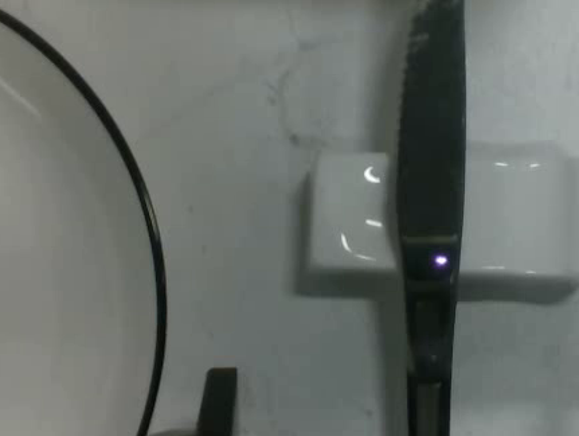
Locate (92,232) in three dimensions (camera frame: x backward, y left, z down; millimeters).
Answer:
(-218, 53, 4)

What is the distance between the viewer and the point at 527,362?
0.210 meters

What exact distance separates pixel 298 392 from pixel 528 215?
7.3cm

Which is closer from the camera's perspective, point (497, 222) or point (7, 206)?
point (497, 222)

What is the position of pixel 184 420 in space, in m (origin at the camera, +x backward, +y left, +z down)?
(-0.212, 0.028, 0.053)

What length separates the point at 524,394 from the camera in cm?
20.9

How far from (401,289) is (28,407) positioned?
0.103 metres

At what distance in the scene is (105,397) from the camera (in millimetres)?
211

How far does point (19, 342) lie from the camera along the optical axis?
215mm

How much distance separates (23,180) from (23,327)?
0.040 metres

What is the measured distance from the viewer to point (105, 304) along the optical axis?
8.48 inches

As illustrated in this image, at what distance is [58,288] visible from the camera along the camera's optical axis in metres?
0.217

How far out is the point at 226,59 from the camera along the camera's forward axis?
0.228 meters

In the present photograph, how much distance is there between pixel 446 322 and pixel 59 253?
0.339 ft

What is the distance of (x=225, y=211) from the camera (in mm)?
221

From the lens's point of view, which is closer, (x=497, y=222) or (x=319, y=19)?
(x=497, y=222)

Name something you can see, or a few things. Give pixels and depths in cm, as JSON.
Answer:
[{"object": "knife", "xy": [433, 193], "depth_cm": 19.7}]

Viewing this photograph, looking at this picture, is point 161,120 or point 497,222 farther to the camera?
point 161,120
